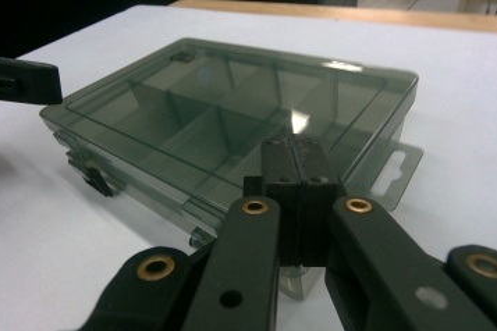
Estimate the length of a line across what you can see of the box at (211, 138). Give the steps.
Physical size ≈ 20.3 cm
Edge pixels: (71, 165), (412, 100)
Size in pixels = √((412 - 71)² + (165 - 100)²) = 347 px
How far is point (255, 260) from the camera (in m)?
0.057
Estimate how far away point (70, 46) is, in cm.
44.5
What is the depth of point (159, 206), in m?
0.166
